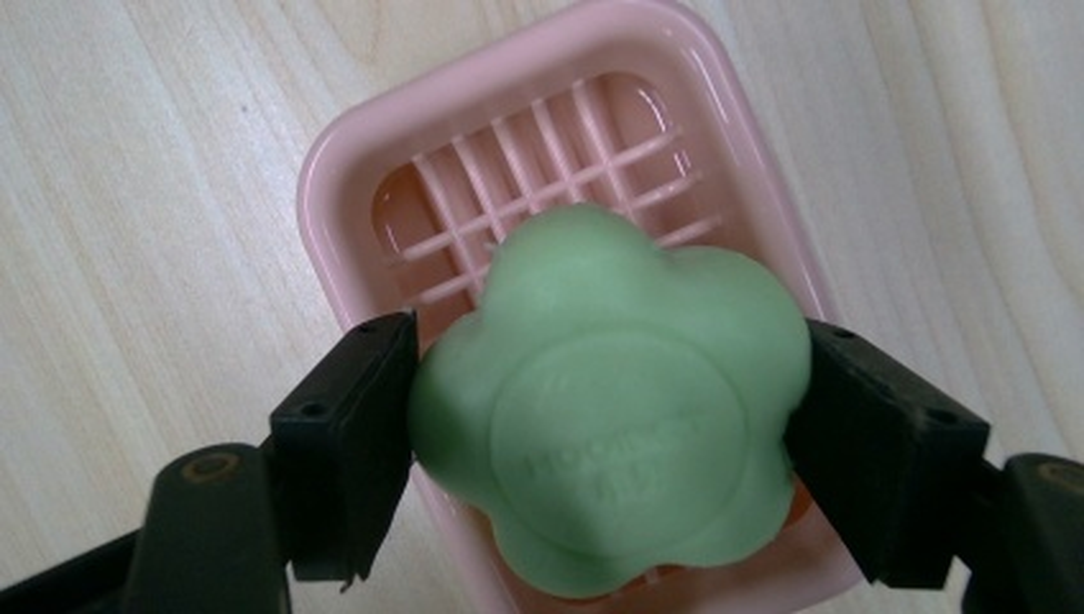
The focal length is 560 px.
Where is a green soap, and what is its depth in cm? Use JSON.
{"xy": [607, 392], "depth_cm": 6.9}
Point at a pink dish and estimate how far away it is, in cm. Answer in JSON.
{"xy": [591, 111], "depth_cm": 11.5}
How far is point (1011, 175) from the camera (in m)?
0.126
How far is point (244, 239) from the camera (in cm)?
13.3
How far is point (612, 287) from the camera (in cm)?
6.9
